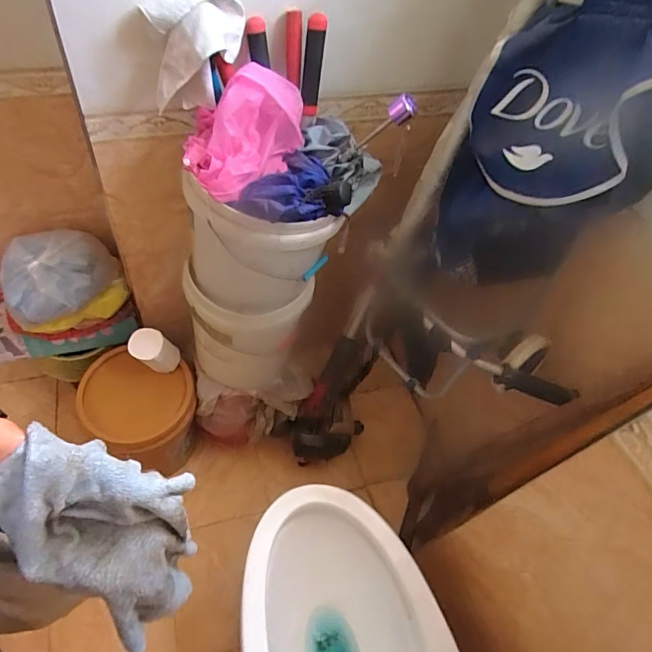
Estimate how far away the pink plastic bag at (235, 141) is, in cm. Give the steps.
Edge pixels: (296, 87), (201, 186)
Actual size ≈ 21.3 cm
Apparent size = √((296 − 201)² + (186 − 87)²) = 137 px
Focal length ≈ 450 px
Depth = focal length × actual size / apparent size = 450 × 21.3 / 137 = 70.0 cm
